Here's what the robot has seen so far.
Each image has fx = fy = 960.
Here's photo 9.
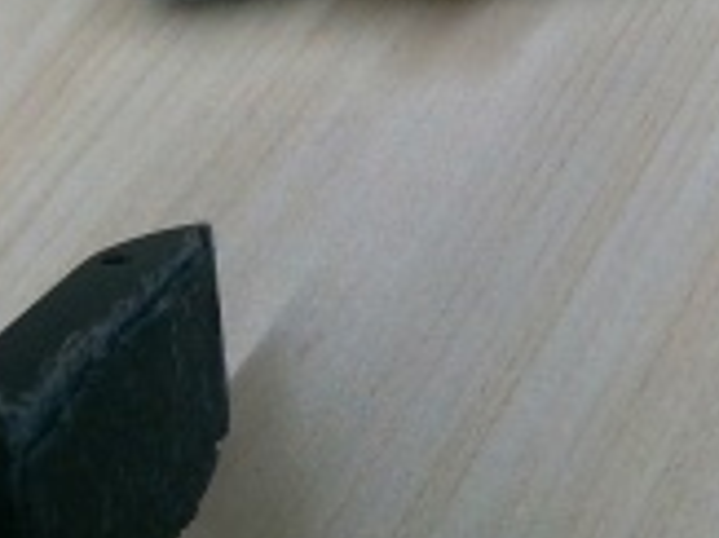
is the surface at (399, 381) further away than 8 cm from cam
Yes
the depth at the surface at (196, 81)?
12.8 cm
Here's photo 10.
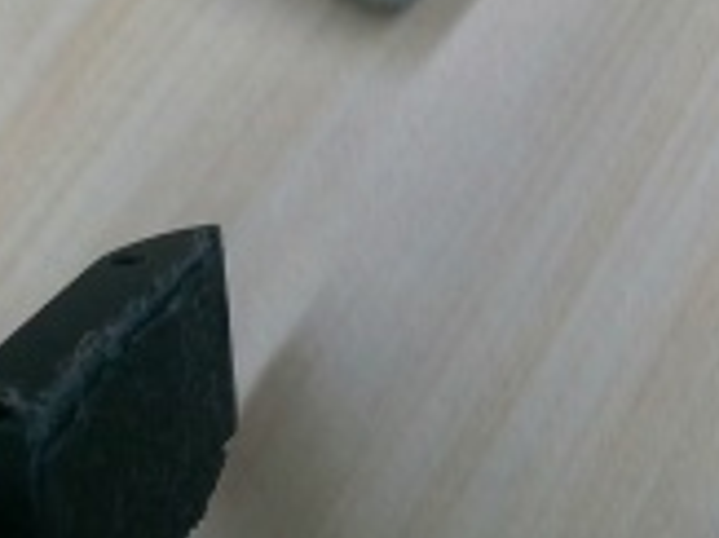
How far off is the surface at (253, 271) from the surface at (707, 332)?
5.4 cm
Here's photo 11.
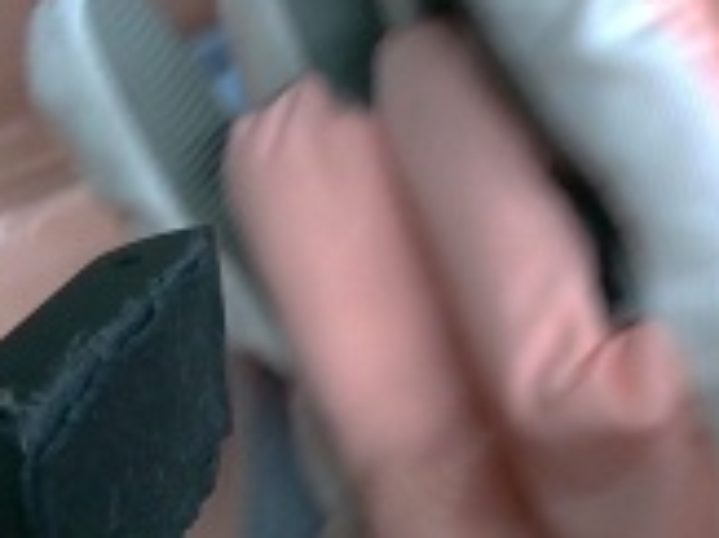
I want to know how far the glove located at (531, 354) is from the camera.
9.7 cm
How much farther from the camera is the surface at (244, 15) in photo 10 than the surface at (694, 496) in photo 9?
3.5 cm
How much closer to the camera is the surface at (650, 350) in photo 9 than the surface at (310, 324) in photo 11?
3.1 cm
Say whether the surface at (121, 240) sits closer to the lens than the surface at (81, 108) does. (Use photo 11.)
No
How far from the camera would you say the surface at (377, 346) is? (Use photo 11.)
13.3 cm
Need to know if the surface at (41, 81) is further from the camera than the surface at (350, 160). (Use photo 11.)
Yes
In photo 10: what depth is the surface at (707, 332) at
10.5 cm
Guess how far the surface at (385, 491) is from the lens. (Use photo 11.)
13.4 cm
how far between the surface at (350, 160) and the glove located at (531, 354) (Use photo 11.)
4.6 cm
